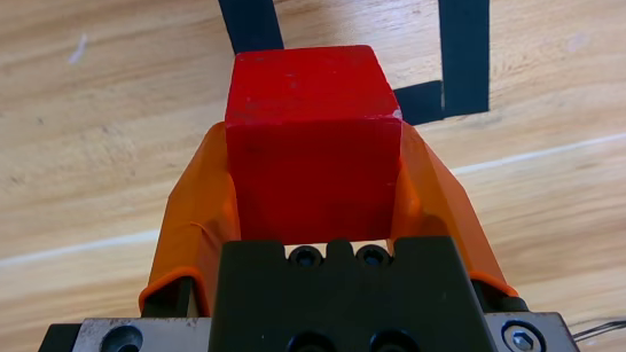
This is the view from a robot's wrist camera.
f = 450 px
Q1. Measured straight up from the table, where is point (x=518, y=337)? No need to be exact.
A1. 12 cm

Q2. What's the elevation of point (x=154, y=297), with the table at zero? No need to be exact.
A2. 11 cm

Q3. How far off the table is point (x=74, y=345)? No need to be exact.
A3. 12 cm

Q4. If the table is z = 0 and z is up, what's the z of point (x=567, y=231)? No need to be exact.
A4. 0 cm

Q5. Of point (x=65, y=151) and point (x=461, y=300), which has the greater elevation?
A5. point (x=461, y=300)

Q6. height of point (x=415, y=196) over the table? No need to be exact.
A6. 9 cm

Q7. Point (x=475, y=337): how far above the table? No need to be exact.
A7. 13 cm

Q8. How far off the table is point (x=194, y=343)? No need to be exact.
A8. 12 cm

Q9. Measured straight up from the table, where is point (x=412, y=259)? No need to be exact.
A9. 12 cm

